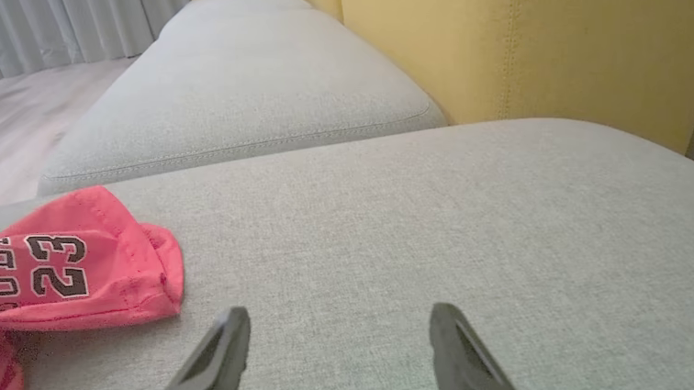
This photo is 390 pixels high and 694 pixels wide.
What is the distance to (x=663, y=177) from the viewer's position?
0.321 m

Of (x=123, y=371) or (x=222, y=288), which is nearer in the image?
(x=123, y=371)

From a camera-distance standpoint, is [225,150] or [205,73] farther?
[205,73]

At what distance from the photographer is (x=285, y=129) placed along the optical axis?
585mm

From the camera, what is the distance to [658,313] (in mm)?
199

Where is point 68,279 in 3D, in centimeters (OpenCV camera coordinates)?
(-13.6, 4.0, 21.2)

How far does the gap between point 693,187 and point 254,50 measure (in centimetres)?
75.9

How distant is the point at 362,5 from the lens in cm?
119.5

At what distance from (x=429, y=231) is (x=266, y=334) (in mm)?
116

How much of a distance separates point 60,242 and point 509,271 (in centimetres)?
22.7

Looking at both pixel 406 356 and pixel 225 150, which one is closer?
pixel 406 356

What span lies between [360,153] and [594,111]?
349 mm

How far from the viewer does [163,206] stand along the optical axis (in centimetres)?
32.4

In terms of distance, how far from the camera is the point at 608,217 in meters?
0.272

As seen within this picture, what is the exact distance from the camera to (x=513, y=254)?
0.242 m

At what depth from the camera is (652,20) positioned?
1.768 feet

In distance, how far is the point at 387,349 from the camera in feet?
0.616

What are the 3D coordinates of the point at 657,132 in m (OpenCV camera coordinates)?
(0.398, -0.079, 0.609)

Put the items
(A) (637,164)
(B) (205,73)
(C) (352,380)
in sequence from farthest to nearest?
(B) (205,73) → (A) (637,164) → (C) (352,380)

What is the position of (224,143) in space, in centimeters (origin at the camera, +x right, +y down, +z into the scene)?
(-15.1, -6.2, 57.6)

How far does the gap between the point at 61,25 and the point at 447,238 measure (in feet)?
12.632

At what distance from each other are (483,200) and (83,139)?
542 millimetres

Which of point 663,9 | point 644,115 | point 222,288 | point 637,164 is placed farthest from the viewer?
point 644,115
